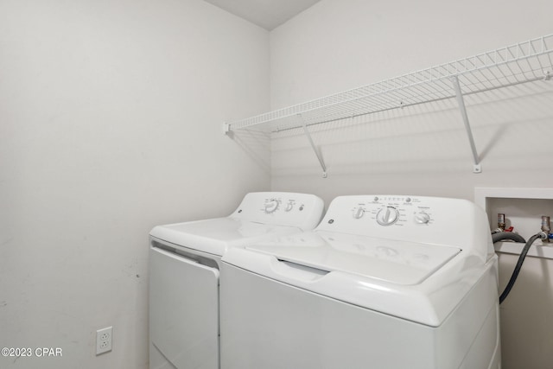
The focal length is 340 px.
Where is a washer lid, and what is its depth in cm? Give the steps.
Position in the image: (365, 257)
Edges: (246, 248), (457, 253)
Size in the image = sqrt((457 - 246)**2 + (253 - 248)**2) = 211 px
Real size ~ 58.2 cm
Depth = focal length * real size / size in the image = 340 * 58.2 / 211 = 93.8 cm
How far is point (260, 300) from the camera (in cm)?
91.9
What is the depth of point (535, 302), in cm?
115.8
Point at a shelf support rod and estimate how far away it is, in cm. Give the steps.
Position in the image: (467, 124)
Edges: (454, 76), (479, 172)
Size in the image = sqrt((479 - 454)**2 + (172 - 76)**2) = 99 px
Real size ~ 35.6 cm
Depth = focal length * real size / size in the image = 340 * 35.6 / 99 = 122.3 cm
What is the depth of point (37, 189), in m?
1.280
